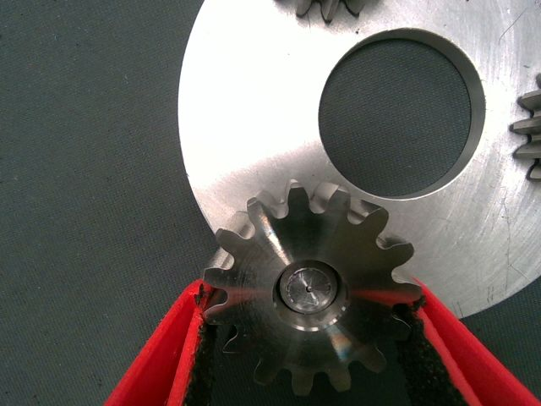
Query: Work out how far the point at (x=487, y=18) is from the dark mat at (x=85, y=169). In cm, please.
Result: 13.6
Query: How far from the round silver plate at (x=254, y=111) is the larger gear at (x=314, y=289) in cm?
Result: 5.6
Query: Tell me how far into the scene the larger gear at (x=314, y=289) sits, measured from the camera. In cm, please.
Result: 7.6
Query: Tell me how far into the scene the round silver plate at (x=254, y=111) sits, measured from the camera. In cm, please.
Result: 10.0
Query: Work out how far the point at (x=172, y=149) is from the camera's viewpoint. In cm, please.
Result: 10.8
